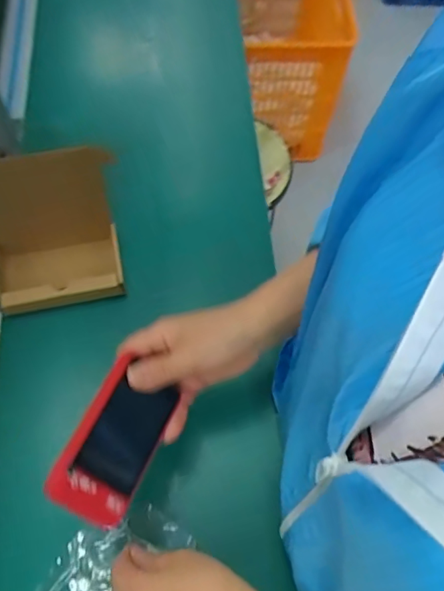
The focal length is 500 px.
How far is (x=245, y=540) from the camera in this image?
0.44 m

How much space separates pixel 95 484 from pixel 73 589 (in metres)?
0.14

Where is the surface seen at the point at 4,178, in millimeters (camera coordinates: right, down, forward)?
(-210, -112, 481)

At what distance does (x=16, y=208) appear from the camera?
515 millimetres

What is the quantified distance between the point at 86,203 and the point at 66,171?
50 mm

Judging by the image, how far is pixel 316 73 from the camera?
5.444ft

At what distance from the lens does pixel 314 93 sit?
1.72m

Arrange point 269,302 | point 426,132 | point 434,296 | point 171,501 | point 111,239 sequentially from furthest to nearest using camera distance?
point 111,239
point 171,501
point 269,302
point 426,132
point 434,296

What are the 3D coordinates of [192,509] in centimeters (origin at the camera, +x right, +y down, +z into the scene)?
(-2.7, 19.8, 44.8)

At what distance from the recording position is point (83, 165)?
497 millimetres

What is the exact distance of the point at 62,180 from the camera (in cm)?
50.5

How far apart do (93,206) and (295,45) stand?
1324mm

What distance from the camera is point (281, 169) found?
3.682ft

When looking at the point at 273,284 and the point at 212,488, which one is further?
the point at 212,488

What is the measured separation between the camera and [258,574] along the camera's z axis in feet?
1.39

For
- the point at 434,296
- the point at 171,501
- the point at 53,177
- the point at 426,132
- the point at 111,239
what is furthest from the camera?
the point at 111,239

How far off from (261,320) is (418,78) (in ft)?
0.66

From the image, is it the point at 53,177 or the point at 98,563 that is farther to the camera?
the point at 53,177

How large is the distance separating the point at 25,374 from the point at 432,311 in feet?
1.63

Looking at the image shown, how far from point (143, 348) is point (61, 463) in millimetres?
106

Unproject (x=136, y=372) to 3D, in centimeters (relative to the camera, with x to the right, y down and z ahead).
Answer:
(-6.4, 5.7, 36.6)

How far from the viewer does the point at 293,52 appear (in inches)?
62.99

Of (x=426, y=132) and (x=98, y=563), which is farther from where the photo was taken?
(x=98, y=563)
